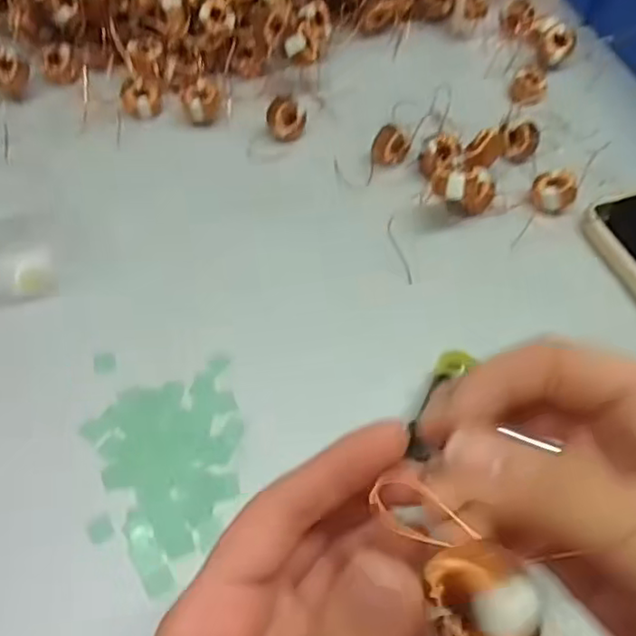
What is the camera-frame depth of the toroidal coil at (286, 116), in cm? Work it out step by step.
Edge pixels: (286, 95), (286, 143)
True size parallel to the image plane: about 3.0 cm
Size in the image = 143 - 95 = 48 px
Focal length: about 630 px
Distance = focal length * true size / size in the image = 630 * 3.0 / 48 = 39.4 cm
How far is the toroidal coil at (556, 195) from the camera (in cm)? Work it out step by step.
Edge pixels: (529, 192), (577, 192)
True size parallel to the image plane: about 2.8 cm
Size in the image = 577 - 529 = 48 px
Distance = focal length * true size / size in the image = 630 * 2.8 / 48 = 36.8 cm
